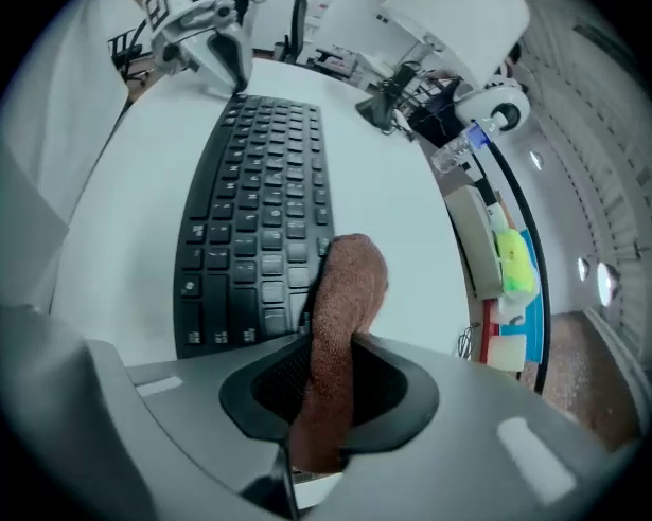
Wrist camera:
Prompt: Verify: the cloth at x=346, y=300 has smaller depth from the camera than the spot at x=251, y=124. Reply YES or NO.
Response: YES.

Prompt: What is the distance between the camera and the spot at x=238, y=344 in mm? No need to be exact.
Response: 93 mm.

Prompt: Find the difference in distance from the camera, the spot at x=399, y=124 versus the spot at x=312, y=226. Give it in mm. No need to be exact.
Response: 160 mm.

